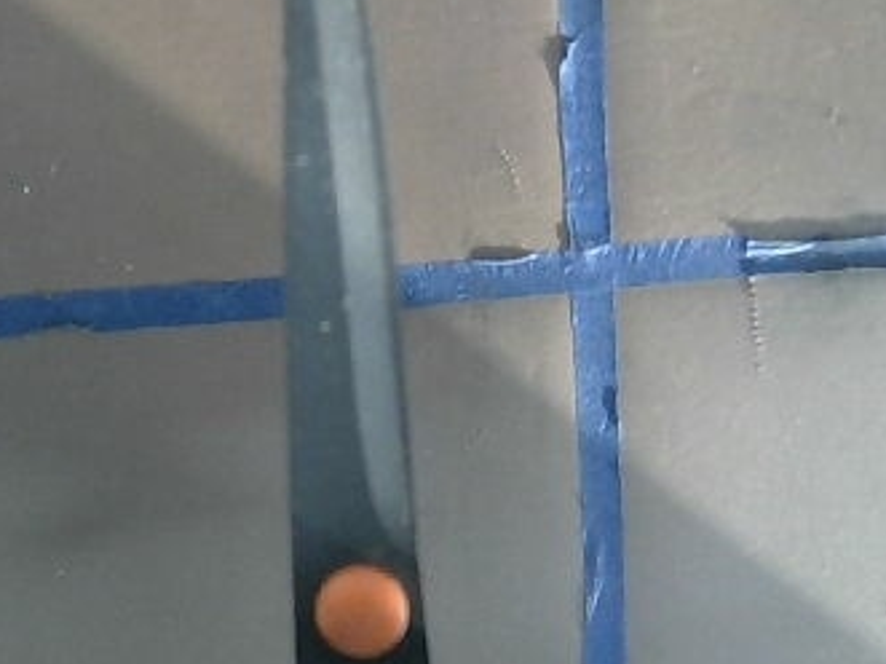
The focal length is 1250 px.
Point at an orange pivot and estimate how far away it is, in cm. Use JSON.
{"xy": [360, 603], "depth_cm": 14.3}
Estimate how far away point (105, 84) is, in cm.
28.9
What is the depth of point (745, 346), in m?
0.299
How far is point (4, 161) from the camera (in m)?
0.293
